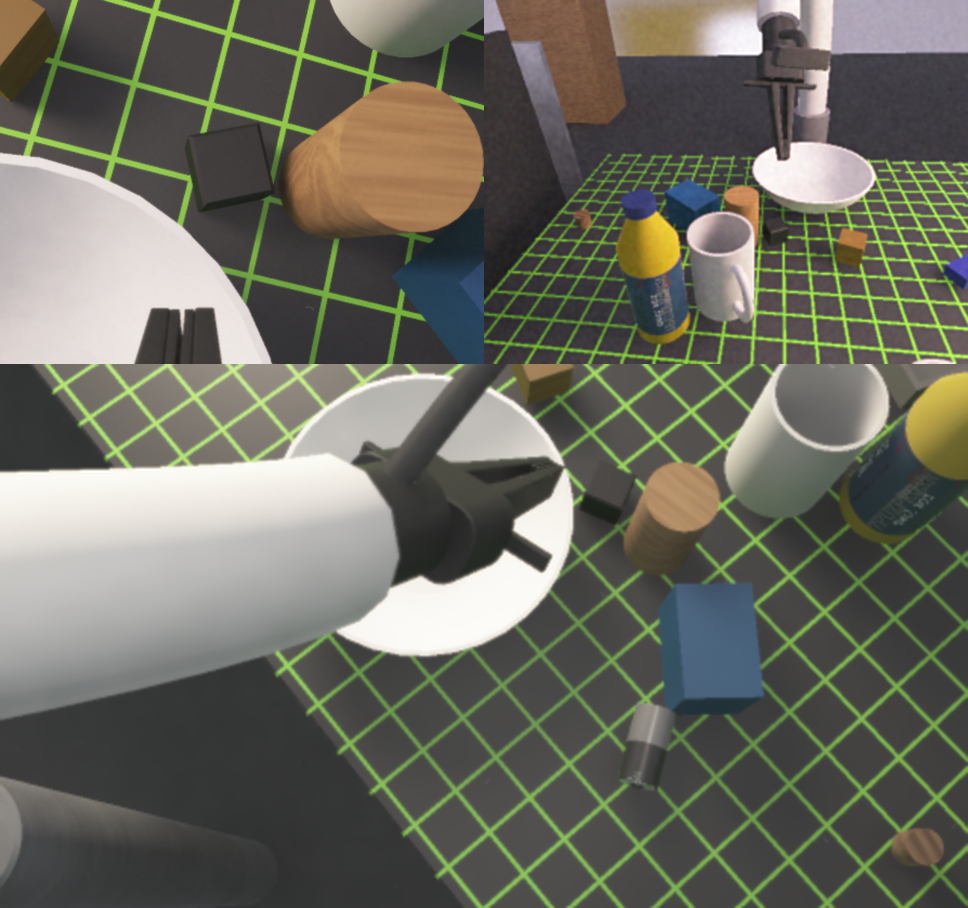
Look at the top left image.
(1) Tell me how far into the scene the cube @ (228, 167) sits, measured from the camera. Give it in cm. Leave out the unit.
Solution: 21.0
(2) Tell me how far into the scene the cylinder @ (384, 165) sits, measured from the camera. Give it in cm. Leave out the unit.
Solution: 16.4
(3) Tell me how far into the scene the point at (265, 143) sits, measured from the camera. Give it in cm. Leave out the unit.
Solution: 24.2
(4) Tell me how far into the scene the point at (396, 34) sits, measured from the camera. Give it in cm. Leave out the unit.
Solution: 23.6
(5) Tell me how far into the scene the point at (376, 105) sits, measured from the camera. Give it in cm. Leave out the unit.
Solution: 16.6
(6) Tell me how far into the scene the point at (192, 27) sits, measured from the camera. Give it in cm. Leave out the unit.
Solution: 24.4
